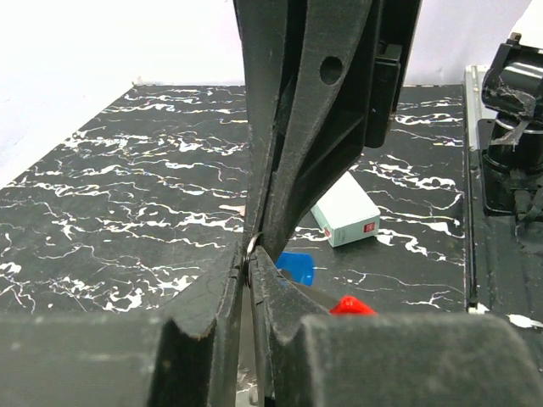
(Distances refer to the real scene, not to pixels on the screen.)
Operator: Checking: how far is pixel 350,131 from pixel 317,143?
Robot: My estimate is 0.025 m.
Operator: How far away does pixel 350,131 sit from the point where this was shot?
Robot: I'd say 0.173 m.
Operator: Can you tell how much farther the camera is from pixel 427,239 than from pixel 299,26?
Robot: Estimated 0.268 m.
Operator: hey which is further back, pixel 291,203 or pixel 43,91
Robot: The farther one is pixel 43,91.
